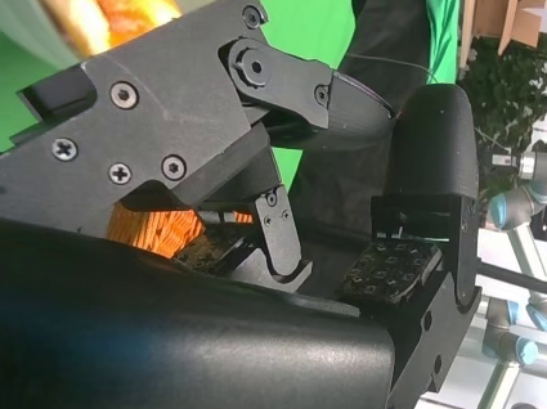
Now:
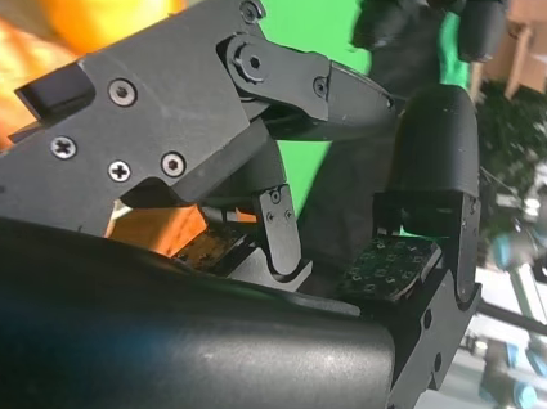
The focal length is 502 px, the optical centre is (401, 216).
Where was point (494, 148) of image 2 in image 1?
[489, 106]
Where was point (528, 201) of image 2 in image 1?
[523, 159]
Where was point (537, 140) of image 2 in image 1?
[532, 96]
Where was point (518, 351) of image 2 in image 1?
[518, 308]
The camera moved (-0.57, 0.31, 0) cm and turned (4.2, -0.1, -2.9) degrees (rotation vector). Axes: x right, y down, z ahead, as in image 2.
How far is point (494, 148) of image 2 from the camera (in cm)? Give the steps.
In image 1: (489, 106)
Lens distortion: small
With the camera's turn undone = (489, 106) rotated by (-4.2, 0.1, 2.9) degrees = (493, 149)
Parallax in x = 493 - 494 = -1 px, too small to triangulate
Estimated depth: about 418.4 cm
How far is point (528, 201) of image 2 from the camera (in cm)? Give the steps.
In image 1: (523, 159)
Lens distortion: small
With the camera's turn undone = (523, 159) rotated by (-4.2, 0.1, 2.9) degrees = (525, 202)
Parallax in x = 525 - 528 = -3 px, too small to triangulate
Estimated depth: about 128.6 cm
